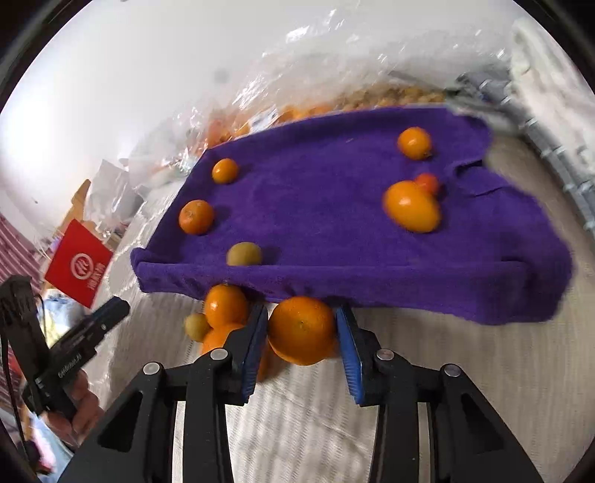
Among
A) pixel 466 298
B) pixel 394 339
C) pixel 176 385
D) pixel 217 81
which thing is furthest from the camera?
pixel 217 81

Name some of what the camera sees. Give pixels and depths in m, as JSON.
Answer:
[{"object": "greenish fruit", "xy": [243, 254], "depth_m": 0.168}]

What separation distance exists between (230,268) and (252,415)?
0.336 feet

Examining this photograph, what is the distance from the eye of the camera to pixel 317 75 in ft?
0.883

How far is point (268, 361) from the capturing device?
142 mm

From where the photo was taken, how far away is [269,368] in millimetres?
139

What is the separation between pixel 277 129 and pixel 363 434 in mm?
315

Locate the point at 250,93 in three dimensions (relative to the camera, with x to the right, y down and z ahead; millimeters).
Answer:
(-86, -268, 310)

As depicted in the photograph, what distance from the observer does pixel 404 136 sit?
7.15 inches

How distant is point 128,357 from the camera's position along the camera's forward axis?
0.609 feet

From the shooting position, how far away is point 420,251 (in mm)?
141

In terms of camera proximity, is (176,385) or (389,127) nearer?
(176,385)

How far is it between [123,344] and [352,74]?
1.531 feet

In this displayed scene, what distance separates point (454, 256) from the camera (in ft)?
0.422

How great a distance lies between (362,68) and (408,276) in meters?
0.301

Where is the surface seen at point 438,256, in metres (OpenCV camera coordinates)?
(0.091, 0.002, 0.134)

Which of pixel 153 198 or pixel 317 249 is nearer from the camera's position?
pixel 317 249

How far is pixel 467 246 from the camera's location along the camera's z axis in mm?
127
